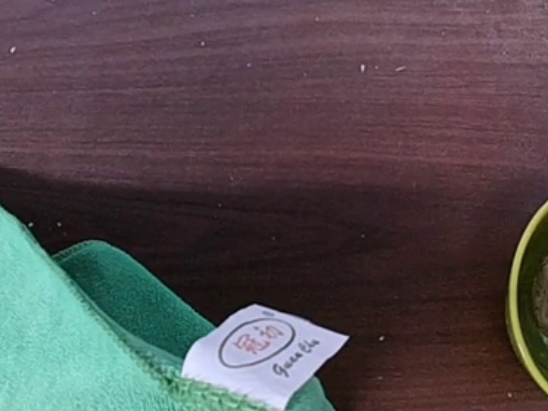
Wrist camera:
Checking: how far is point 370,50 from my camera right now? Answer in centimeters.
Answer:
30.1cm.
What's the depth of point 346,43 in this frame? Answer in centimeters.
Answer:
30.4cm.
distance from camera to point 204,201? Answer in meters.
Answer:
0.281m.
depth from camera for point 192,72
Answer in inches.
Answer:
12.2in.
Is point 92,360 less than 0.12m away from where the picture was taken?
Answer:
No.
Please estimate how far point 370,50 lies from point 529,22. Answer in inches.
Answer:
4.6in.
